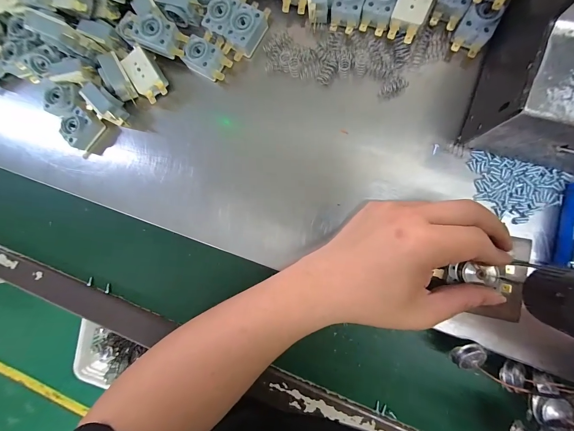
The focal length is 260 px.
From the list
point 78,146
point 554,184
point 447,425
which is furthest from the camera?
point 78,146

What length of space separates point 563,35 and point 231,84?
0.837ft

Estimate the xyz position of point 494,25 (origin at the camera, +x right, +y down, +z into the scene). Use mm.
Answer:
(168, -154, 213)

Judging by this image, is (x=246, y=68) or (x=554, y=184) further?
(x=246, y=68)

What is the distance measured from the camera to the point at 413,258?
15.9cm

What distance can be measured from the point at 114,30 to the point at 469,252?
37.6 cm

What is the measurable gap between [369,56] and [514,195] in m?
0.174

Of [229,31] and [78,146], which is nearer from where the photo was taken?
[229,31]

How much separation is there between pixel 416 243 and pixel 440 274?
73 millimetres

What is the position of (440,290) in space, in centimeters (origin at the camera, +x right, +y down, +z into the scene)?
(10.8, 5.2, 18.5)

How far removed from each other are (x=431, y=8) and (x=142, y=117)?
297 mm

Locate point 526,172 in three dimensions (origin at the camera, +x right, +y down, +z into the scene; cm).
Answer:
(19.9, -3.6, 21.9)

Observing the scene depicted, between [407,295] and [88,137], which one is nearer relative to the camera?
[407,295]

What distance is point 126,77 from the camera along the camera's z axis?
0.257 metres

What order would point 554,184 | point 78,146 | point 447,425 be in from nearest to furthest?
1. point 554,184
2. point 447,425
3. point 78,146

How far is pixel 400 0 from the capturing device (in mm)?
222

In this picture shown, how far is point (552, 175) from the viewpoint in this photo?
0.217 m

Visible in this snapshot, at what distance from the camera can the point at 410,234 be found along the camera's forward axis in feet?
0.525

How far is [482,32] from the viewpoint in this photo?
215 millimetres

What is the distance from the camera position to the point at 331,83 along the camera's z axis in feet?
0.830

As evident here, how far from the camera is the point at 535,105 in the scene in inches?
6.00

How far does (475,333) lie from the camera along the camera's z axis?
22.5 cm

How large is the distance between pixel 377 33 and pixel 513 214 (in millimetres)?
197
